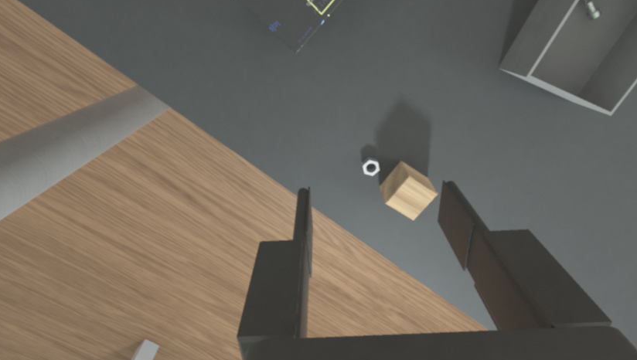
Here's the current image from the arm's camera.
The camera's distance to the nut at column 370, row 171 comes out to 36 cm.
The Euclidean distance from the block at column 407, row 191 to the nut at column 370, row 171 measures 5 cm.
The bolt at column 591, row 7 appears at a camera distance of 29 cm.
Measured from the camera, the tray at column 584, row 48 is 31 cm away.
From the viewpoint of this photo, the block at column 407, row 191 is 34 cm away.
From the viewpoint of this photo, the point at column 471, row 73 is 32 cm away.
